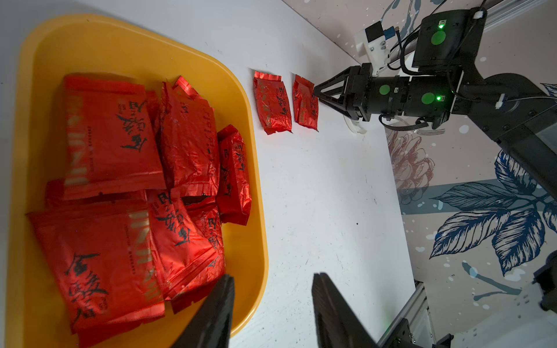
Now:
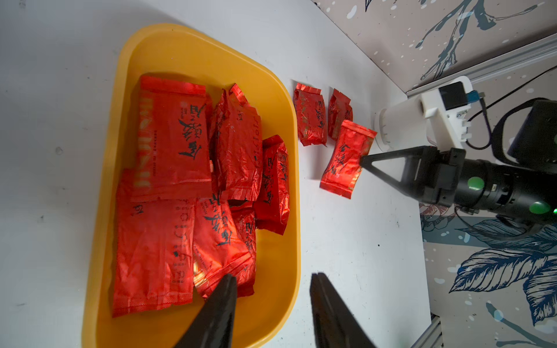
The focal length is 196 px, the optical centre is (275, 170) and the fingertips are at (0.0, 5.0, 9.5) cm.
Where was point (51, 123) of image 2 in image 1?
out of view
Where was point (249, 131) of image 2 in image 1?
[199, 124]
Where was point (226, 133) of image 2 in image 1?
[169, 127]
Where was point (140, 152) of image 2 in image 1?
[71, 149]
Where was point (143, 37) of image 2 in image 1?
[51, 30]
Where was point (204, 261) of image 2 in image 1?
[163, 264]
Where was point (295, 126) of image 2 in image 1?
[251, 115]
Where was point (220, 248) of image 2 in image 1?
[180, 248]
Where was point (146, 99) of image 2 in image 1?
[73, 97]
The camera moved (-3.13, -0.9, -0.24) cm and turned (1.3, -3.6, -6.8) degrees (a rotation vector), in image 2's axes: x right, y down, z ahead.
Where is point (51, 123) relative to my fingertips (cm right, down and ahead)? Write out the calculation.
Match in image 1: out of view, so can't triangulate
Depth ≈ 15.0 cm
Right of the camera ≈ -17.3 cm
Down from the camera ≈ -3.4 cm
Offset = (right, down, depth) − fingertips = (-17.3, -3.4, 15.0) − (0.0, 5.0, 9.5) = (-17.3, -8.4, 5.5) cm
If I closed now, would that point be between the fingertips? no
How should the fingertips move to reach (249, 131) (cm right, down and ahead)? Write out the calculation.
Match in image 1: (199, 124)
Lens distortion: small
Without the rotation = (199, 124) rotated by (-1.3, 3.6, 6.8) degrees = (219, 122)
Shift in x = 219 − 249 = -30 px
Pixels from centre = 219 − 275 = -56 px
Depth = (focal length × move right − pixels from centre × move ahead) / shift = (196 × (-3.13) − (-56) × (-0.24)) / (-30) = (-613.48 − 13.44) / (-30) = -626.92 / (-30) = 20.9 cm
Right of the camera ≈ -2.7 cm
Down from the camera ≈ -3.9 cm
Offset = (right, down, depth) − fingertips = (-2.7, -3.9, 20.9) − (0.0, 5.0, 9.5) = (-2.7, -8.9, 11.4) cm
If I closed now, would that point be between the fingertips? no
